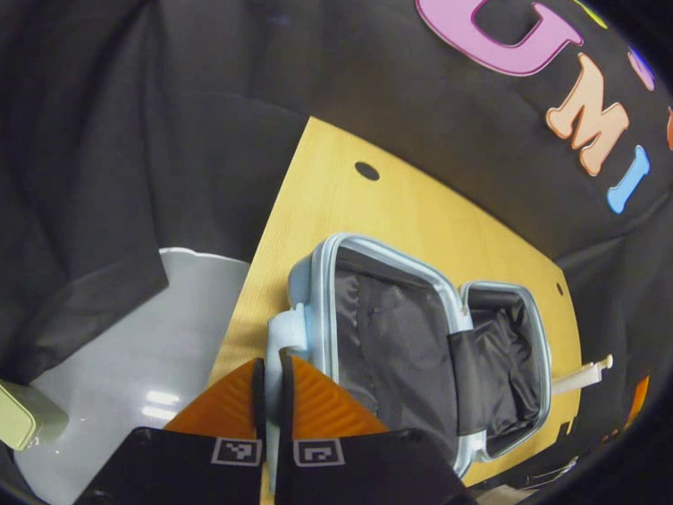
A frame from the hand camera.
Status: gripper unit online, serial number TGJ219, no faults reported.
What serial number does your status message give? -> TGJ219
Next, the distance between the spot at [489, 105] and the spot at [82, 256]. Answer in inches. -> 37.3 inches
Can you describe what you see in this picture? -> An open light-blue case with a dark lining sits on a wooden table in front of your gripper, with black cloth and colourful letters behind it.
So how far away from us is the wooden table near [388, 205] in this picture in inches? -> 19.3 inches
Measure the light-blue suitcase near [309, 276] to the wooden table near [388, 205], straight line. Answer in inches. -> 12.3 inches
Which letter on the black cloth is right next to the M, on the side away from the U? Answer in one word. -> I
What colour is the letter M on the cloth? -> Peach-orange
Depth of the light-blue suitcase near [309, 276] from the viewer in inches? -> 8.6 inches
